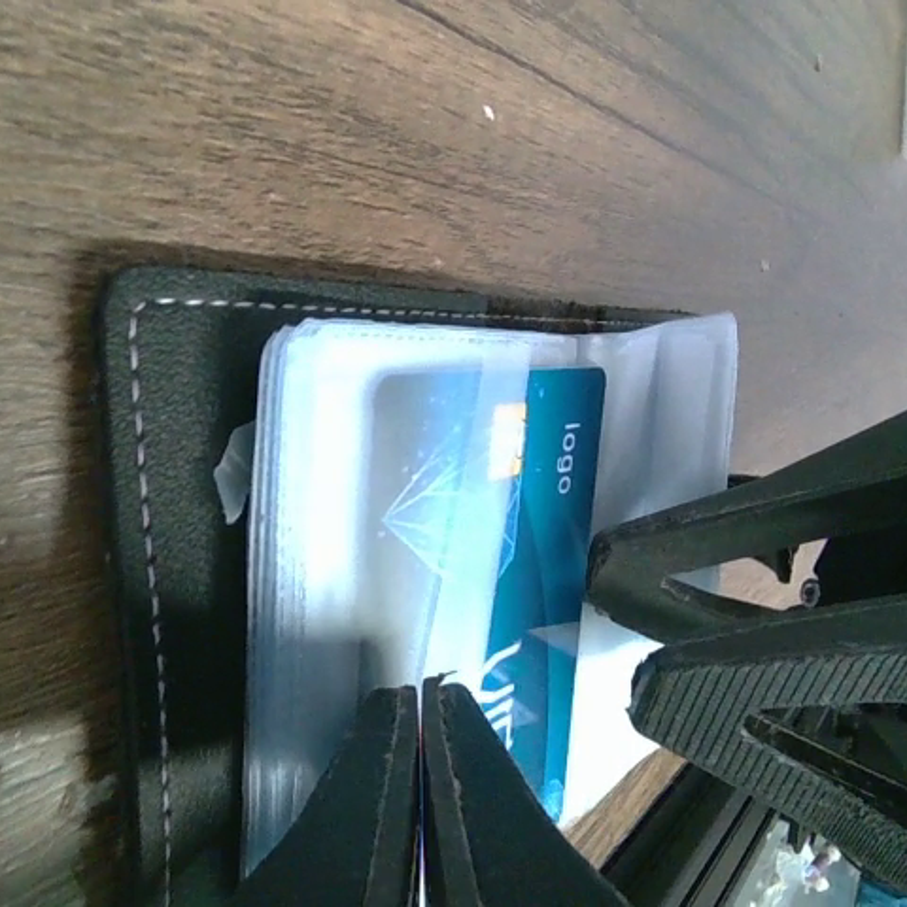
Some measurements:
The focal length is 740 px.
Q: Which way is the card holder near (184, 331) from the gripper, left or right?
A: left
